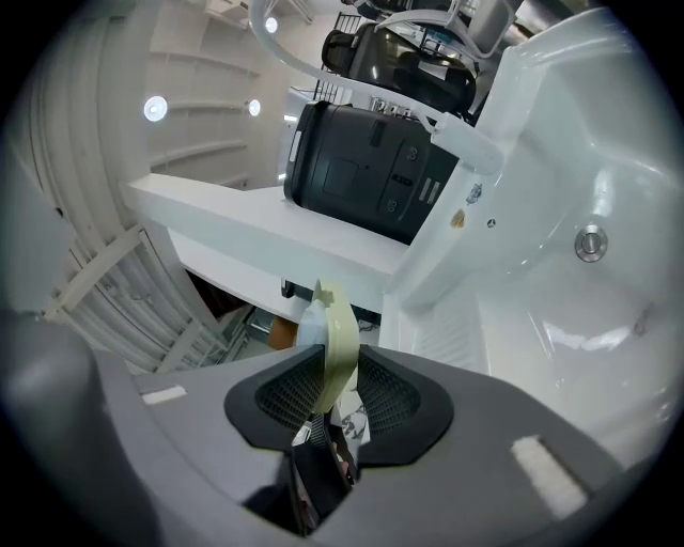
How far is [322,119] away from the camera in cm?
53.4

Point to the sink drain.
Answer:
(588,244)

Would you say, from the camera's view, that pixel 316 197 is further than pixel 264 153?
No

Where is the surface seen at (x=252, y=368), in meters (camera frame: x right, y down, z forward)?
(-0.045, 0.049, 0.066)

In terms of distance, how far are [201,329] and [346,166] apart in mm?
3364

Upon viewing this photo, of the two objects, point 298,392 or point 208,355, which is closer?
point 298,392

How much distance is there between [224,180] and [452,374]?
21.142ft

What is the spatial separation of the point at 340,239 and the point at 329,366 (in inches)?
19.42

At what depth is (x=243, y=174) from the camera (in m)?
4.344

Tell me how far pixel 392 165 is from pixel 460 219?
0.452m

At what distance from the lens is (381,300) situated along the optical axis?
0.576 metres

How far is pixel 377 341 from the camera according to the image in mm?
632

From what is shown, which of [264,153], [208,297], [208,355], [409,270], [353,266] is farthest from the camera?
[264,153]

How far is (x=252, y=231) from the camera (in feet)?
1.679

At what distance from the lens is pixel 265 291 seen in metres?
1.446

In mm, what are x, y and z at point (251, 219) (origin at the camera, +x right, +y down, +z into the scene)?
(-327, -178, 520)

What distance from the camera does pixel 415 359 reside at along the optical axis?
0.266 feet

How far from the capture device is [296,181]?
0.655 meters
